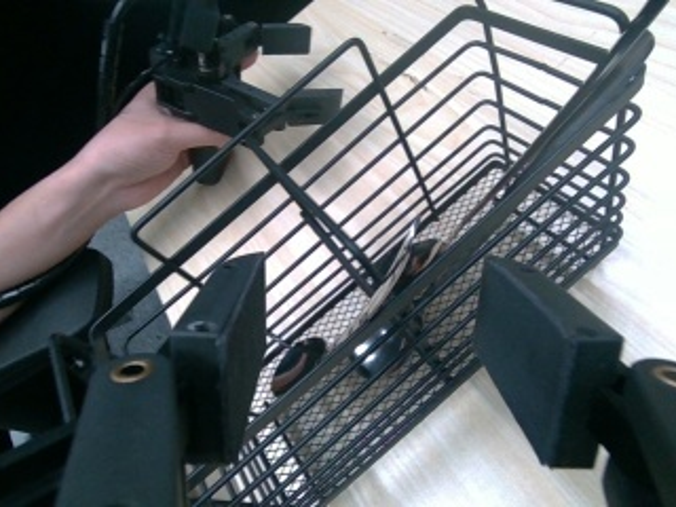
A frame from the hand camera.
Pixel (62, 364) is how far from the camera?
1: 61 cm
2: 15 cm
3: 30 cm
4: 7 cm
2
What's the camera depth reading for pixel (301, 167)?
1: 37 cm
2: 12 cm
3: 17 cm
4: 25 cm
1
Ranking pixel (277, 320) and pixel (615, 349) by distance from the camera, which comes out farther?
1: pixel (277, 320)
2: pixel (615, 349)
1
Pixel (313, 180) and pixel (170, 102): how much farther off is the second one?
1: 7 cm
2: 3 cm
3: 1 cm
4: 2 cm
1
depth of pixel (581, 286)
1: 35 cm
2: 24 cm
2
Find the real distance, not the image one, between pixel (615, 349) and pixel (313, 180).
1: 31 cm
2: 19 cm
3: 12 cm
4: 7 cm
2
